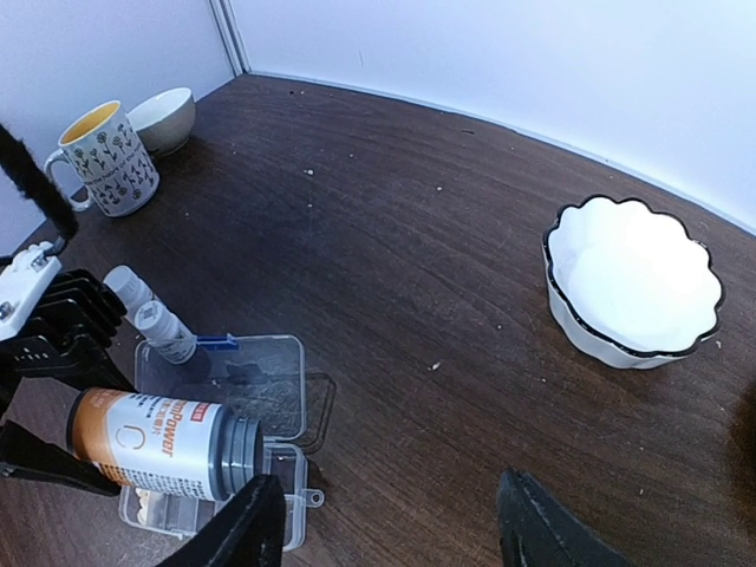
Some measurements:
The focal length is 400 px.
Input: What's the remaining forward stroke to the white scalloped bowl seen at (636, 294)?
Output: approx. 0.173 m
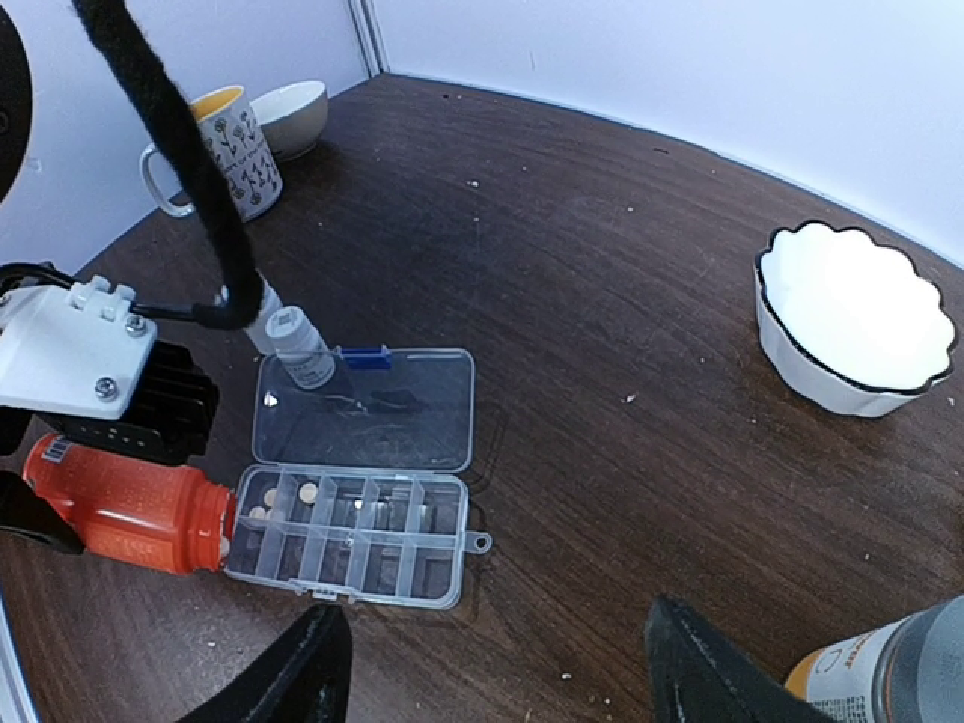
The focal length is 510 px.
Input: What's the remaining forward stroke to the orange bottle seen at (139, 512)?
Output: approx. 0.075 m
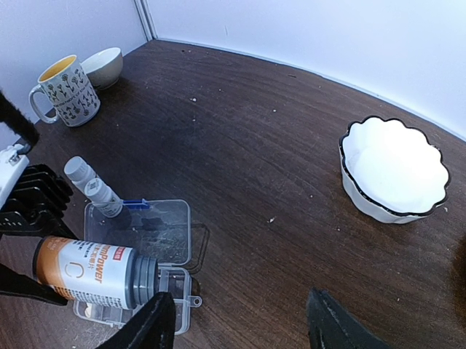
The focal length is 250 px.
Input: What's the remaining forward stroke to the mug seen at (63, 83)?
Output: approx. 0.306 m
